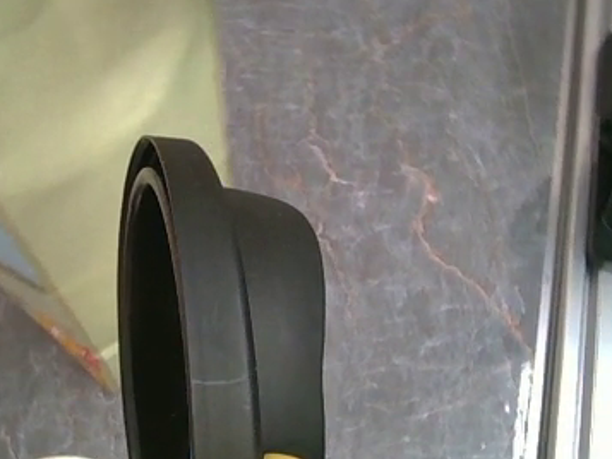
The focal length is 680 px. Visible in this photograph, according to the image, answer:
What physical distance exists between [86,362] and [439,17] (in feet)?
1.240

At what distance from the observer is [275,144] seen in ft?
1.573

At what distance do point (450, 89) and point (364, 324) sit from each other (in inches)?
7.83

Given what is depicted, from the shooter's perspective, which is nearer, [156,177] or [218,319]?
[218,319]

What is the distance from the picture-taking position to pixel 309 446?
102mm

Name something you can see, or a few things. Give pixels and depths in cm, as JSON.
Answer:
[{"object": "black lid", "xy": [223, 336], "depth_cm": 8.5}]

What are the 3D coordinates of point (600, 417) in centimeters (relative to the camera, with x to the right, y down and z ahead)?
(16.4, 10.6, 39.8)

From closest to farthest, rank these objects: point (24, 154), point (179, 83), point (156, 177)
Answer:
point (156, 177) → point (24, 154) → point (179, 83)

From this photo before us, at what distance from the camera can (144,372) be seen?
0.160 meters

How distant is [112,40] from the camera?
0.214m

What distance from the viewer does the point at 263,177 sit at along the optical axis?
18.32 inches

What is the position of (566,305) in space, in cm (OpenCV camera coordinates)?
(15.7, 4.7, 43.1)

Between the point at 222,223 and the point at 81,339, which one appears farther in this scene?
the point at 81,339

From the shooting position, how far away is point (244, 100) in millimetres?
498

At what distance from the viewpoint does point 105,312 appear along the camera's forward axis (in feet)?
0.990

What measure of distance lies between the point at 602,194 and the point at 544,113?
7.8 cm

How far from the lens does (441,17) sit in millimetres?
550

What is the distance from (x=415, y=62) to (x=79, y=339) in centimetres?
33.2
